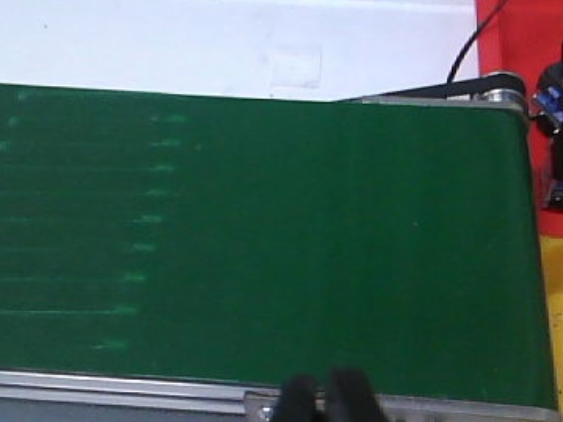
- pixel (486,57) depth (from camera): 43.8 centimeters.
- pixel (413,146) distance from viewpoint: 34.1 centimeters.
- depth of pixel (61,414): 34.4 centimeters.
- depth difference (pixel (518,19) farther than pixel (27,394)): 21.8 centimeters.
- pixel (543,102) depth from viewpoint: 42.3 centimeters.
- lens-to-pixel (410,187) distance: 32.7 centimeters.
